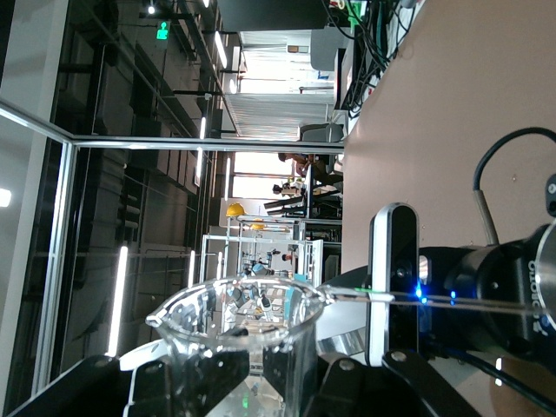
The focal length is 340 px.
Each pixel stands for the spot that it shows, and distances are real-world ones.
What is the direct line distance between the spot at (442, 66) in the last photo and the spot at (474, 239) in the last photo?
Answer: 10.8 inches
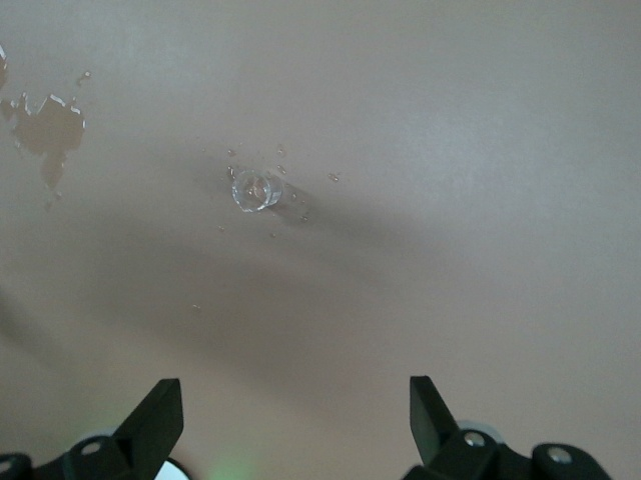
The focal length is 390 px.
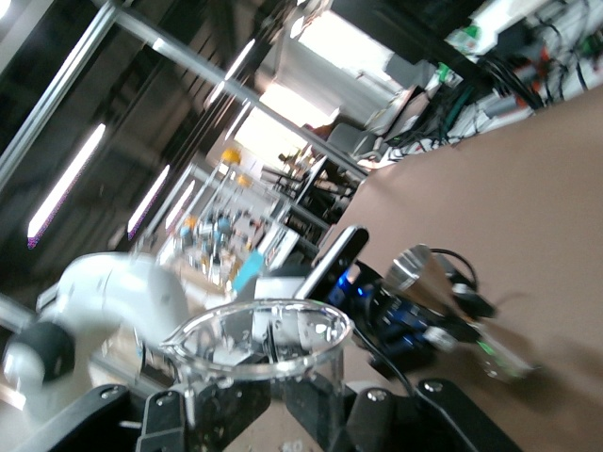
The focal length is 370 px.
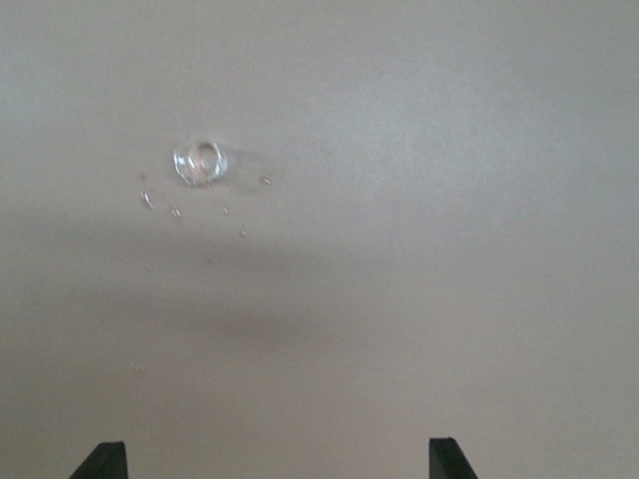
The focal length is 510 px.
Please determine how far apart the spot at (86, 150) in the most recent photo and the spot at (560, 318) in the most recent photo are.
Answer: 24.1 inches
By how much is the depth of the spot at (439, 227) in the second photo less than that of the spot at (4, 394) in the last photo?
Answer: 5.6 inches
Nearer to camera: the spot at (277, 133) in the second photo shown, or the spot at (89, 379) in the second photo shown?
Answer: the spot at (277, 133) in the second photo shown
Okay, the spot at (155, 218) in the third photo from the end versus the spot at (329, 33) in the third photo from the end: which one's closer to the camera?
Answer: the spot at (329, 33) in the third photo from the end
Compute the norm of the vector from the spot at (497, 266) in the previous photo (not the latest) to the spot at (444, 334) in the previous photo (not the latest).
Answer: 8.9 inches
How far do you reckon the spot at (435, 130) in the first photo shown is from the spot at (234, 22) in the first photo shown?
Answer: 30.1 inches
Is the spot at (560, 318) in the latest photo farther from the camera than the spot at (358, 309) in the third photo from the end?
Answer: yes
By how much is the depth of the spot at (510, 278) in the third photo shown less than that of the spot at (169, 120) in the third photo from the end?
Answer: 4.3 inches
